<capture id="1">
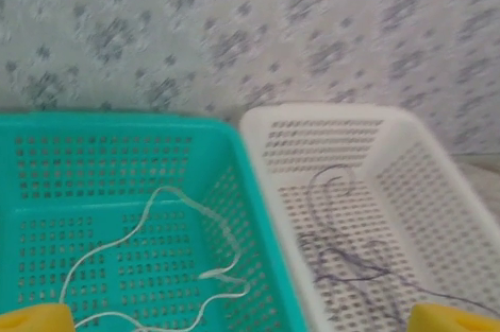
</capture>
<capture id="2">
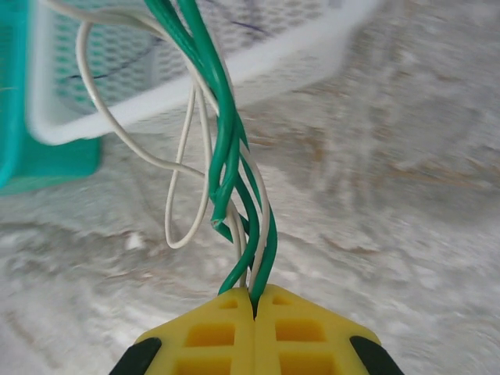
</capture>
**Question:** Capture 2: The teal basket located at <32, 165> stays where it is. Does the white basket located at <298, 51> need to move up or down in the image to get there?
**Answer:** Down.

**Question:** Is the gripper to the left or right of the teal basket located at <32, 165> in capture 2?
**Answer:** Right.

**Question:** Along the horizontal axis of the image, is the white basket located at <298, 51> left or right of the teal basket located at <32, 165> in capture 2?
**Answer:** Right.

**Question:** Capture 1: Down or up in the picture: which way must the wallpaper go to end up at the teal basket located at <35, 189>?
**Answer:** Down.

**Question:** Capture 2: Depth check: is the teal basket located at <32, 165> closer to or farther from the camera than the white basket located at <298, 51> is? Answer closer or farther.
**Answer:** Farther.

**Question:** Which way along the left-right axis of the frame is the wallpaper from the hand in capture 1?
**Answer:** Left.

